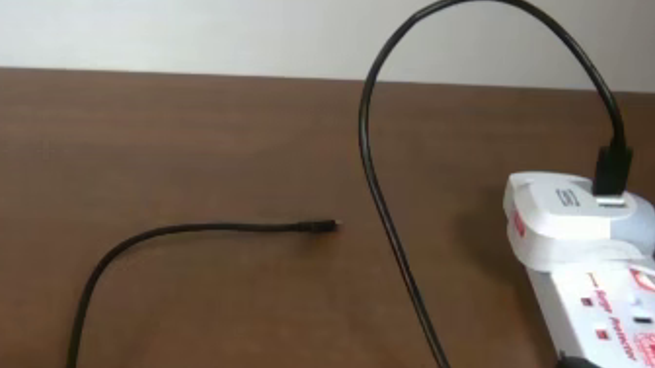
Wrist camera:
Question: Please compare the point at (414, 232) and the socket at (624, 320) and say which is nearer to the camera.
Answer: the socket at (624, 320)

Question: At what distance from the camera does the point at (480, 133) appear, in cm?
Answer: 56.4cm

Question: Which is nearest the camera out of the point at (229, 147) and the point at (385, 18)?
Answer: the point at (229, 147)

